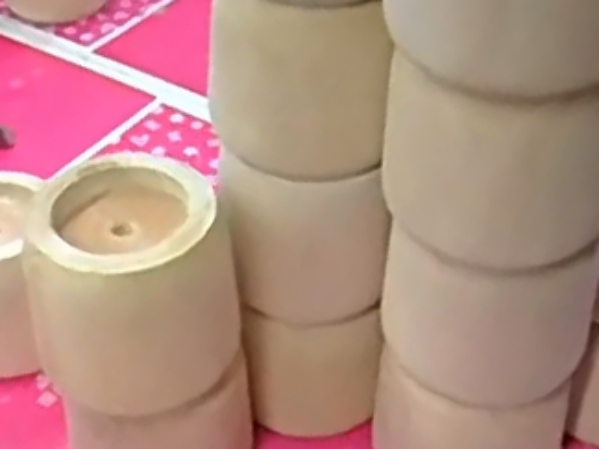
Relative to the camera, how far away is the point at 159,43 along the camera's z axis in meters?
1.37

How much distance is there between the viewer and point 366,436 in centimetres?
87.4

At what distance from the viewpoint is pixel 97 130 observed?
3.876 ft

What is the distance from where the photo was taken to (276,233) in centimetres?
75.0

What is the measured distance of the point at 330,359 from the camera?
82.1 centimetres

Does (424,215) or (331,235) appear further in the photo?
(331,235)

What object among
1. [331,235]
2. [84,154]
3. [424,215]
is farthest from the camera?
[84,154]

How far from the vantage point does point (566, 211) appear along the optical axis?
2.010 feet

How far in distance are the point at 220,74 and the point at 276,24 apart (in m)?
0.06

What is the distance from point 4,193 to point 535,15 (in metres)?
0.54

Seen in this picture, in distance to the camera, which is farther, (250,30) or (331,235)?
(331,235)

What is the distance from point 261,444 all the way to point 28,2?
0.74 metres

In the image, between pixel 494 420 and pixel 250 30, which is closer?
pixel 250 30

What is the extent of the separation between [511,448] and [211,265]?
25.5 cm

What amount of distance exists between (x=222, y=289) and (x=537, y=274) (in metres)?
0.20

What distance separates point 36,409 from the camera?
885 millimetres

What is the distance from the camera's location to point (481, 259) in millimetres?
639

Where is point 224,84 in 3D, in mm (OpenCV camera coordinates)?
(-48, -90, 693)

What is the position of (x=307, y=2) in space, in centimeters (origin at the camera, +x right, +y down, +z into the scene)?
(0.4, -12.7, 62.1)

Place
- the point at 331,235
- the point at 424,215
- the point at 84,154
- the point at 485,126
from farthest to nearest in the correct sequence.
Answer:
the point at 84,154 > the point at 331,235 > the point at 424,215 > the point at 485,126

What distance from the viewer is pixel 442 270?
662mm

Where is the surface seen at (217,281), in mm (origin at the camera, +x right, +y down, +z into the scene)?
(-53, 37, 699)

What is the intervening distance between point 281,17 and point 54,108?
625mm
